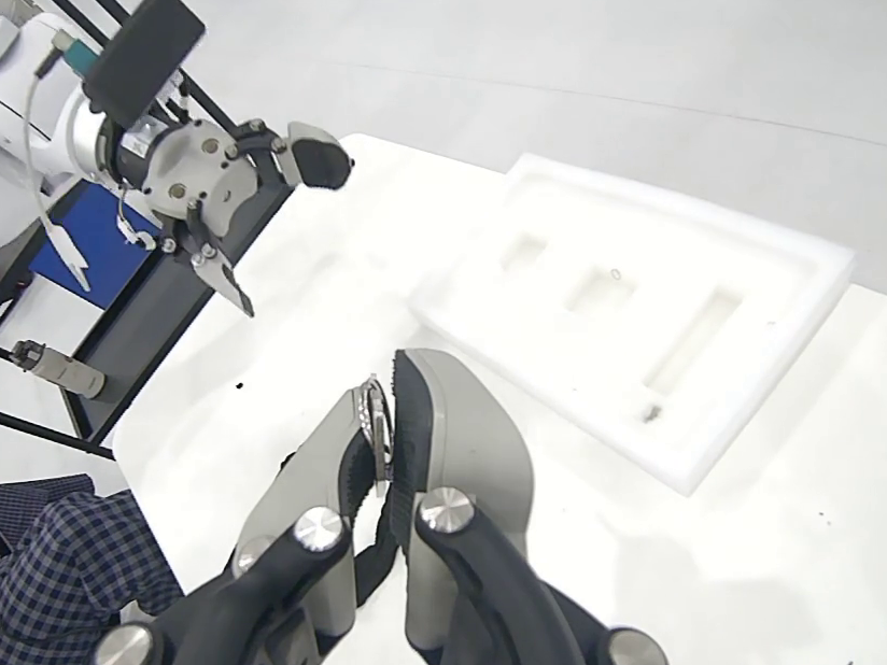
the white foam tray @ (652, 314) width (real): 21.1 centimeters
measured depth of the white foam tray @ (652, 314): 40.7 centimeters
